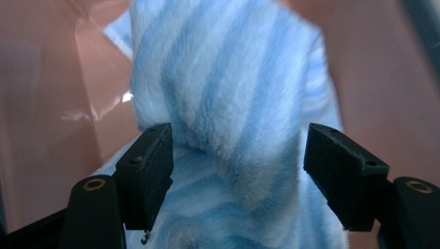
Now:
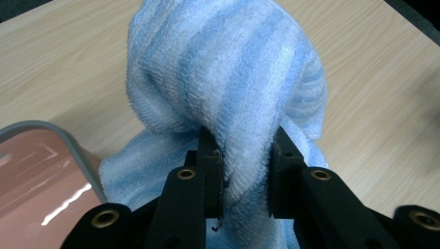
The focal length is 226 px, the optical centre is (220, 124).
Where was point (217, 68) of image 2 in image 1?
moved
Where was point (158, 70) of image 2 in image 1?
moved
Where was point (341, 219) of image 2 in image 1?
on the gripper
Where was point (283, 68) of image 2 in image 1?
moved
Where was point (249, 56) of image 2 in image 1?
moved
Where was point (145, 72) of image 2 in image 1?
moved
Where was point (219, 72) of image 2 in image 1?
moved
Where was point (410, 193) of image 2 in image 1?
out of view
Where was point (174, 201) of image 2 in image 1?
on the gripper
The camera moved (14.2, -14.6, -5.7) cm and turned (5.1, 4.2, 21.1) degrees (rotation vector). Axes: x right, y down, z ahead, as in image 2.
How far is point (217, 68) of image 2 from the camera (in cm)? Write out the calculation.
In image 1: it moved, so can't triangulate
Depth ≈ 8.2 cm
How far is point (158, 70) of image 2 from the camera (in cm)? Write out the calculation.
In image 1: it moved, so can't triangulate
Depth ≈ 8.9 cm
